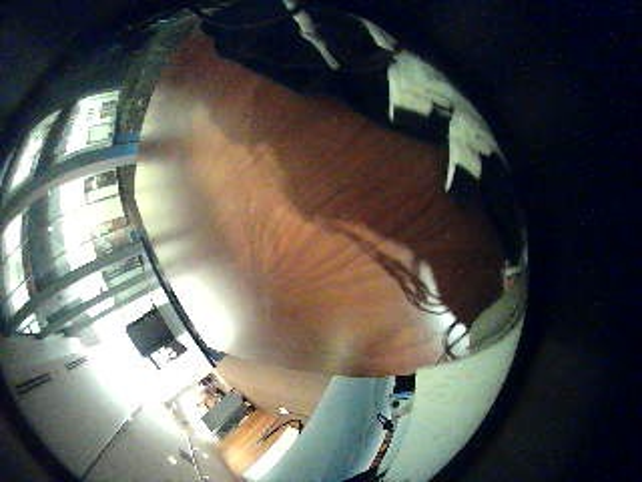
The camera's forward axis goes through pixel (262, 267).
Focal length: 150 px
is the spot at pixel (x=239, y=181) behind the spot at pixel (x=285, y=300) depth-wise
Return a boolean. false
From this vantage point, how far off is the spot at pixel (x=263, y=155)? 0.095 m
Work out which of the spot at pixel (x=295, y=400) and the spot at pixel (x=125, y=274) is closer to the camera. the spot at pixel (x=295, y=400)
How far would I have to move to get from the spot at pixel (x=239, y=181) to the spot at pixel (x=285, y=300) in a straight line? 0.114 m
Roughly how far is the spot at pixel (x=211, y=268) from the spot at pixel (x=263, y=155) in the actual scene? 0.156 m
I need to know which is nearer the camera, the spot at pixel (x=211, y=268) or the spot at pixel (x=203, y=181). the spot at pixel (x=203, y=181)
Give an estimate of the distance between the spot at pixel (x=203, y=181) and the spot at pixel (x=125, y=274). 5.586 m
